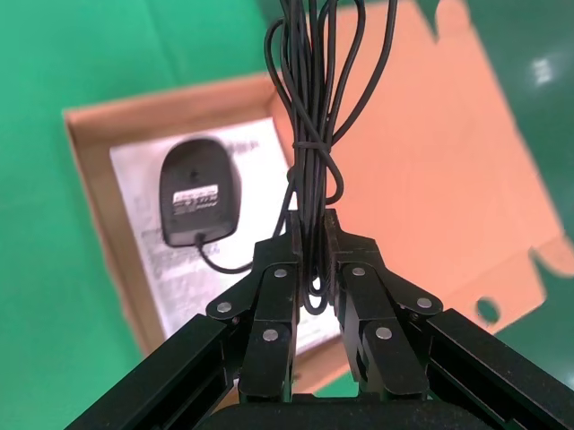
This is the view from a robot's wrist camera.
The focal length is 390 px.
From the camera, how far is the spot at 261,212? 0.356 meters
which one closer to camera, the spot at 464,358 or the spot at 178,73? The spot at 464,358
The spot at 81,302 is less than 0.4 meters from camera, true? Yes
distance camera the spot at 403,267 0.336 meters
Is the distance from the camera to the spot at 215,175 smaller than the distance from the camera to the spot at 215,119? Yes
